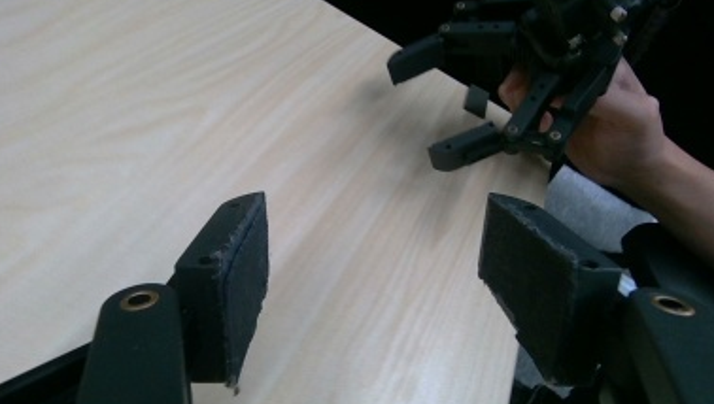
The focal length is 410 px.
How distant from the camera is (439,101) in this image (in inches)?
14.42

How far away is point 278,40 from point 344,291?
22.7 centimetres

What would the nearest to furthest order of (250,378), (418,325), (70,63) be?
(250,378) → (418,325) → (70,63)

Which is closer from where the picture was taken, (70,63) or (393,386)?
(393,386)

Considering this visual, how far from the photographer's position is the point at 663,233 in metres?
0.334

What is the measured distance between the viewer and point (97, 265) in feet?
0.585

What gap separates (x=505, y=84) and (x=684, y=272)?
19.2 cm

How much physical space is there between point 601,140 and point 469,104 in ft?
0.375

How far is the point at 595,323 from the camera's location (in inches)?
2.84

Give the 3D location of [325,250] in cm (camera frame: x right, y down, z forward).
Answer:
(-1.8, 2.7, 22.8)

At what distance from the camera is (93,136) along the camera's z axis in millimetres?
217

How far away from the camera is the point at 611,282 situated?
70mm

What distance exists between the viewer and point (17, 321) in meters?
0.154

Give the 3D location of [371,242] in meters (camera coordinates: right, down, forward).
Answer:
(0.008, 0.024, 0.243)

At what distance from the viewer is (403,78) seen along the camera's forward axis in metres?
0.305

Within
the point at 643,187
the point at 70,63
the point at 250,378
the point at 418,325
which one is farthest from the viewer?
the point at 643,187

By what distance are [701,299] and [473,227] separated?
17.1cm

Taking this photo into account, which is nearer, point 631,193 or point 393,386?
point 393,386

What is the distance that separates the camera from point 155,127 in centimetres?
23.7

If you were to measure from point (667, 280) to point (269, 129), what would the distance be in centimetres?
30.2

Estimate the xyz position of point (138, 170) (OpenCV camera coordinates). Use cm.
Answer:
(-11.8, -1.7, 21.5)

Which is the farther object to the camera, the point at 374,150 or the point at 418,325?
the point at 374,150

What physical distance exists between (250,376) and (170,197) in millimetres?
101
